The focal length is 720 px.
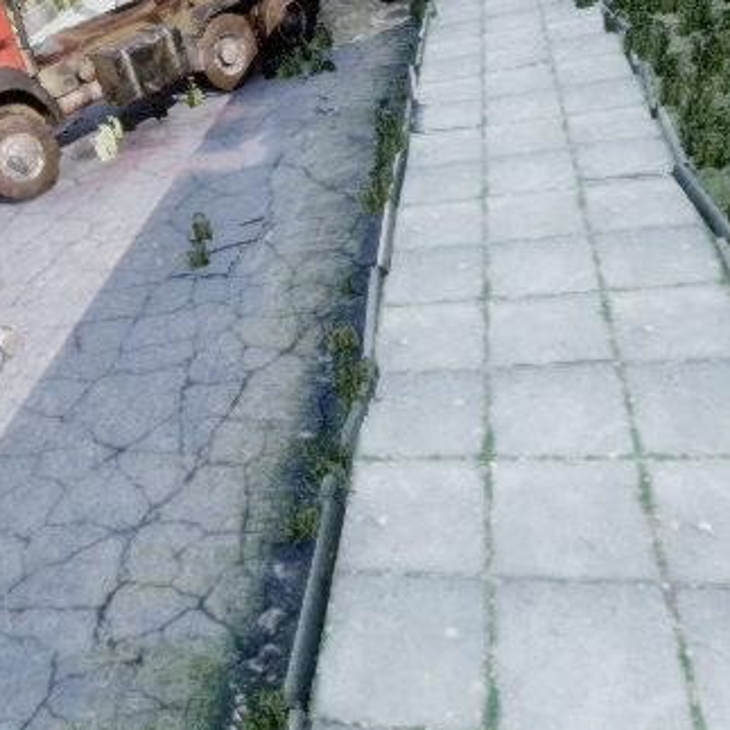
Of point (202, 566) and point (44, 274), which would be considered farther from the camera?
point (44, 274)

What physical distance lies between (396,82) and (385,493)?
8623 mm

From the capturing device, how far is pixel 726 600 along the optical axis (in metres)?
4.37

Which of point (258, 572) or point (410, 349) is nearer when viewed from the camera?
point (258, 572)

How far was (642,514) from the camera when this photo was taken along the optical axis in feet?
16.0

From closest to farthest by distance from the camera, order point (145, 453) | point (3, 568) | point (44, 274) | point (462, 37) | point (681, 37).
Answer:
point (3, 568) → point (145, 453) → point (44, 274) → point (681, 37) → point (462, 37)

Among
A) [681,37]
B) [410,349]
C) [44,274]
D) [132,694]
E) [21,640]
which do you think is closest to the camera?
[132,694]

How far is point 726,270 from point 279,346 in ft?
13.1

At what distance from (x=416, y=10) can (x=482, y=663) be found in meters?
13.4

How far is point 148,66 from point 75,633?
9.55 meters

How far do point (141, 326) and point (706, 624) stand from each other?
5.71 meters

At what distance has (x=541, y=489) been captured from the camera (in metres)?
5.15

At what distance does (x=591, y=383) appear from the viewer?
19.3ft

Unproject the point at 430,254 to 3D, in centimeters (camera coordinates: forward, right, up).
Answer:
(770, 64, 116)

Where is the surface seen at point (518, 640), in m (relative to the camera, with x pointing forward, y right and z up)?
(4.33, 0.85, -1.59)

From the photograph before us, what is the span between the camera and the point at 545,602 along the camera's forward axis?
450 cm

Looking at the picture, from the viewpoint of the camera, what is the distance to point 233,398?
21.0 ft

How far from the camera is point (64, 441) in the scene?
629 centimetres

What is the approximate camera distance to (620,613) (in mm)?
4384

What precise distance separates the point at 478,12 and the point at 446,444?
1123cm

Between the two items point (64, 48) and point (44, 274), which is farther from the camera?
point (64, 48)

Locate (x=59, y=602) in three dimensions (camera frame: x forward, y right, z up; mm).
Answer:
(4950, -2196, -1695)

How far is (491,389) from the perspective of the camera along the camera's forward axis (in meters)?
5.98
